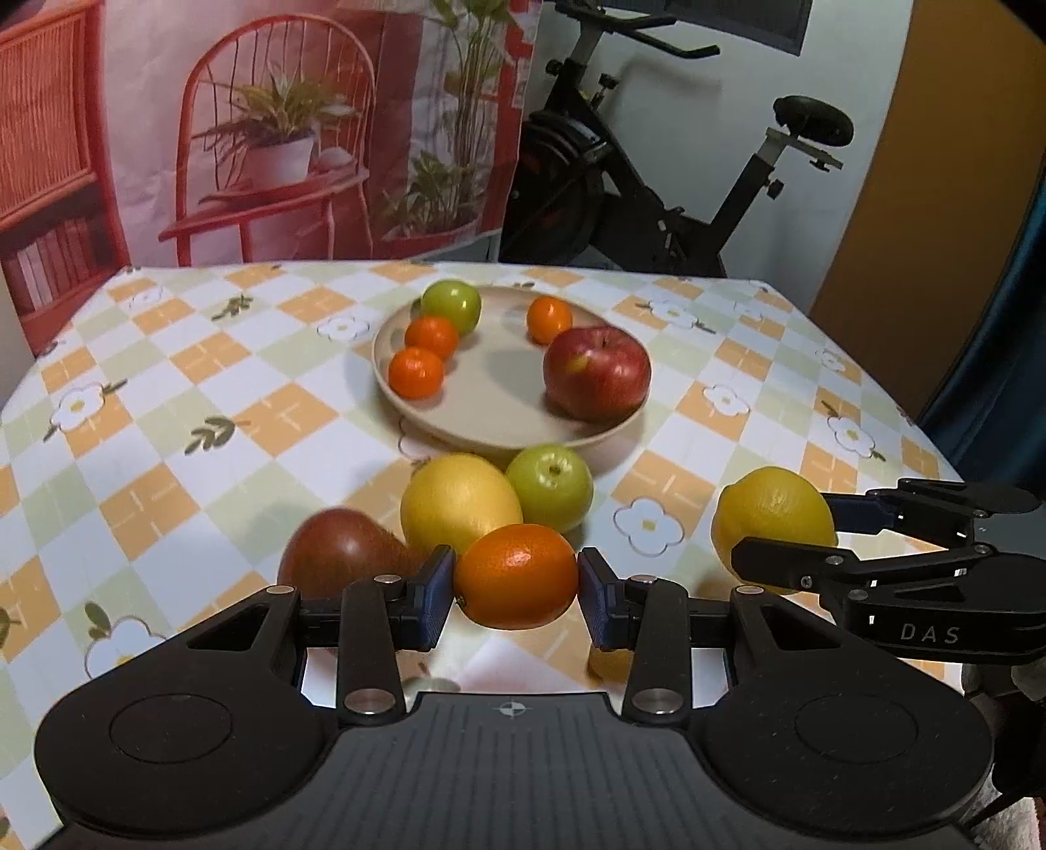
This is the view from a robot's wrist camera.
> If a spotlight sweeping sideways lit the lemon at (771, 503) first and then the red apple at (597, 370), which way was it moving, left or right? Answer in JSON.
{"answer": "left"}
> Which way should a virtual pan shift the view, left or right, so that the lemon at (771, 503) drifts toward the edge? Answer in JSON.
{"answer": "left"}
